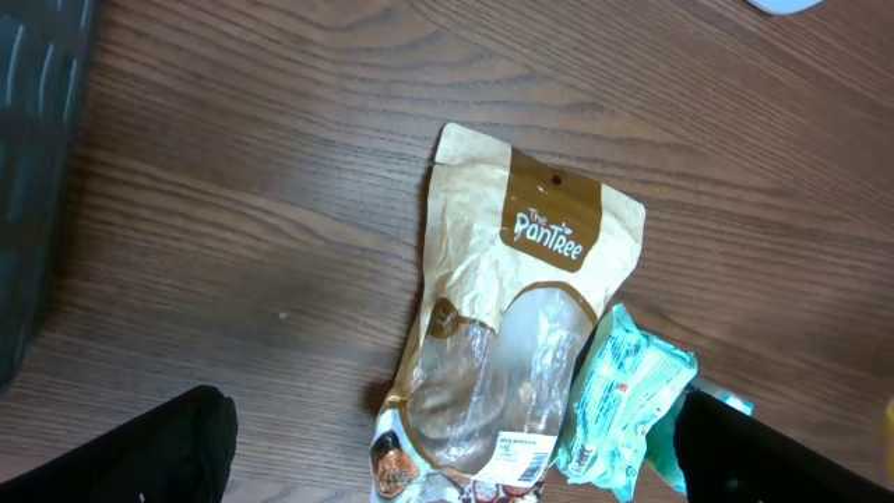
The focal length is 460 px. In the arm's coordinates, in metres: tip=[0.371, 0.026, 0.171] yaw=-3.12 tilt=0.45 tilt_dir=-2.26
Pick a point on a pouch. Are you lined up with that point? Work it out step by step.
Pouch: pixel (510, 315)
Spot straight below the gripper: (354, 273)
Error right in the picture ≈ 0.087 m
Error up in the picture ≈ -0.024 m
Picture right, in the arm's axes = (cos(yaw), sin(yaw)) = (cos(-3.12), sin(-3.12)) = (-1.000, -0.022)
Picture up, in the arm's axes = (-sin(yaw), cos(yaw)) = (0.022, -1.000)
Move = error right × picture right + error up × picture up = 0.087 × (-1.000, -0.022) + (-0.024) × (0.022, -1.000) = (-0.088, 0.022) m
Goal = tip + move = (0.371, 0.026) + (-0.088, 0.022) = (0.283, 0.048) m
Distance to move = √((-0.088)² + 0.022²) = 0.091 m
Lined up (within 0.02 m)? 0.091 ≥ 0.02, so no
